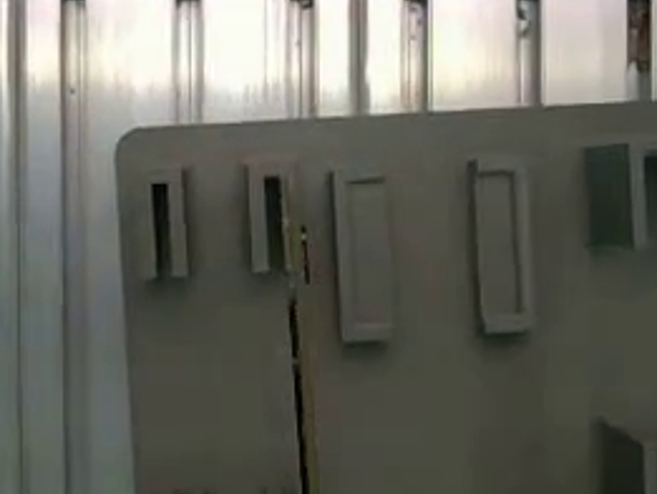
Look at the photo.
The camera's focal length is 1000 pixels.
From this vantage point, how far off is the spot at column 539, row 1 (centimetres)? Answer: ~35.4 centimetres
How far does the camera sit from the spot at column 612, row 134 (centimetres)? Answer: ~34.9 centimetres
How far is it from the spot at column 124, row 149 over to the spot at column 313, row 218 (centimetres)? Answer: ~6.9 centimetres
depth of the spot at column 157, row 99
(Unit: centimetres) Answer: ~34.2 centimetres
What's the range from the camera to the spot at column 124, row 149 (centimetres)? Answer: ~33.7 centimetres
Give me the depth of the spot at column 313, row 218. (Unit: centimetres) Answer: ~33.9 centimetres
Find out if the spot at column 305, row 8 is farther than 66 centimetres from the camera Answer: No
